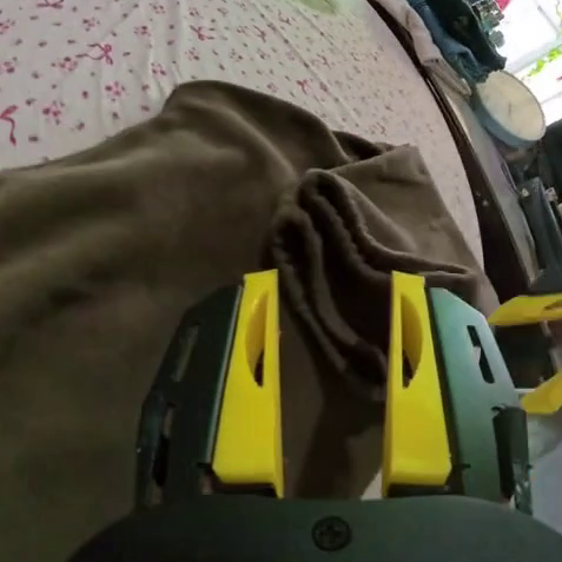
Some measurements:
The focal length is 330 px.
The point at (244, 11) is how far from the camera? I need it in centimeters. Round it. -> 32 centimeters
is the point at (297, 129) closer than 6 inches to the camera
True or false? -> false
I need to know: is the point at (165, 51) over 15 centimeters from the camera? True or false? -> true
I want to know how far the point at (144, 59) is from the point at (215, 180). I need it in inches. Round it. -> 5 inches
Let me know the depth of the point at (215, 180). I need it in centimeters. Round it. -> 19 centimeters
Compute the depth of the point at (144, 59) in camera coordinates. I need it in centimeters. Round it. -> 22 centimeters
